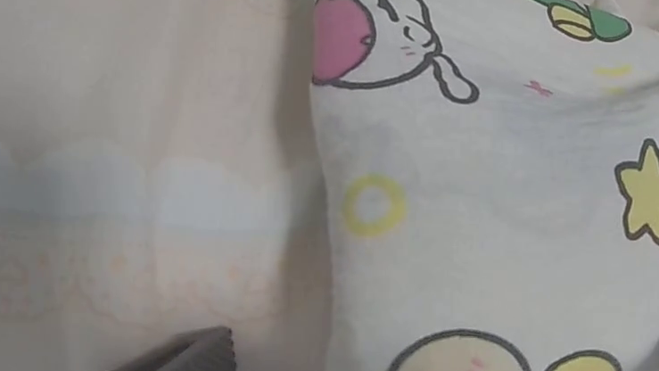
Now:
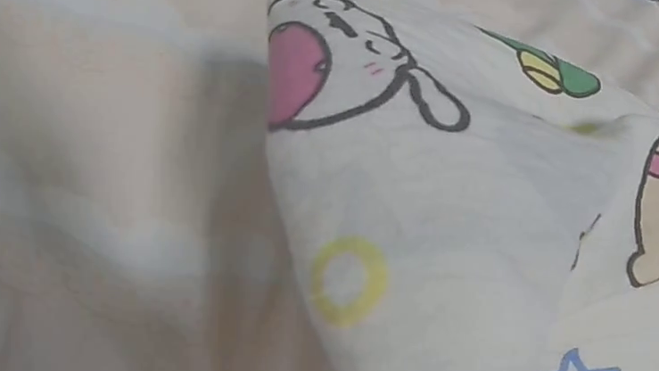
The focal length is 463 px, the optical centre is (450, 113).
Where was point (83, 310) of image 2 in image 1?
[273, 301]
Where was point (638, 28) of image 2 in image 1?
out of view
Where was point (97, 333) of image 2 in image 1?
[298, 326]
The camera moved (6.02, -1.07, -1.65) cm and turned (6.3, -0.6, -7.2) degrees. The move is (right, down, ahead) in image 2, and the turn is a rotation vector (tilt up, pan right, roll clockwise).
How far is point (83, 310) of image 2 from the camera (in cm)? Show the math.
Same point in image 1: (273, 301)
Lens distortion: too large to triangulate
Estimated depth ≈ 10.1 cm
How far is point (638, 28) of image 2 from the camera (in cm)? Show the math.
Same point in image 1: out of view, so can't triangulate
Estimated depth ≈ 42.1 cm
